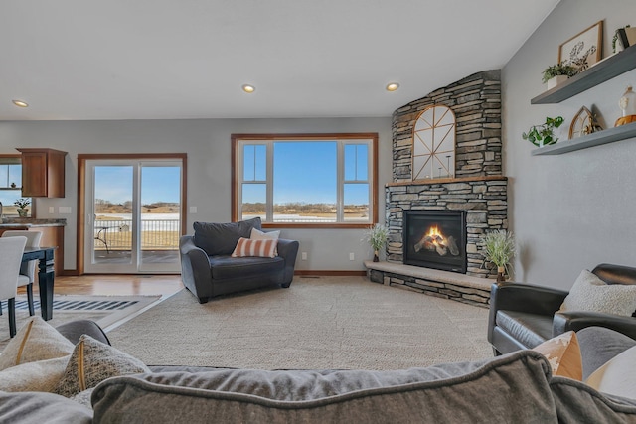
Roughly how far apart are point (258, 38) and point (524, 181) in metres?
3.15

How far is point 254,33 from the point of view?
110 inches

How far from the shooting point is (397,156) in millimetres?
4312

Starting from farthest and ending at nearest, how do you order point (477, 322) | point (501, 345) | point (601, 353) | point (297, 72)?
point (297, 72) → point (477, 322) → point (501, 345) → point (601, 353)

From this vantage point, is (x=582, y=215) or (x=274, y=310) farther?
(x=274, y=310)

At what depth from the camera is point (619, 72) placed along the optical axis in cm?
188

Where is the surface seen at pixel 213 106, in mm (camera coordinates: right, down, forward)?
(-1584, -1592, 4266)

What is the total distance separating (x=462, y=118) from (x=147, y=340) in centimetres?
415

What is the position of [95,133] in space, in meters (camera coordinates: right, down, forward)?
(-3.69, -1.30, 4.69)

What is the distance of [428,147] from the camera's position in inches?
154

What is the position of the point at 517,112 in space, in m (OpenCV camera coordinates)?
(2.21, -1.10, 3.13)

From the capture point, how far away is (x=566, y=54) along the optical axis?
2.41 meters

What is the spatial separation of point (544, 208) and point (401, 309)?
5.59 feet

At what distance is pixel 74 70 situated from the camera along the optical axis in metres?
3.43

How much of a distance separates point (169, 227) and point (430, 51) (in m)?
4.63

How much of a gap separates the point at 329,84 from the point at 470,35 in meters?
1.63

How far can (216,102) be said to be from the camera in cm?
414

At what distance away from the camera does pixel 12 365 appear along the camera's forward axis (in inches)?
25.4

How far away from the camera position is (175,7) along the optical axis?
2486 millimetres

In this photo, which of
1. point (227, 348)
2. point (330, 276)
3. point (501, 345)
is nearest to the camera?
point (501, 345)

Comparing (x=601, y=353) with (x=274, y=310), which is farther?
(x=274, y=310)

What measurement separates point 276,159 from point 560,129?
3.61 m

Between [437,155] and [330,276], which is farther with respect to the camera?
[330,276]
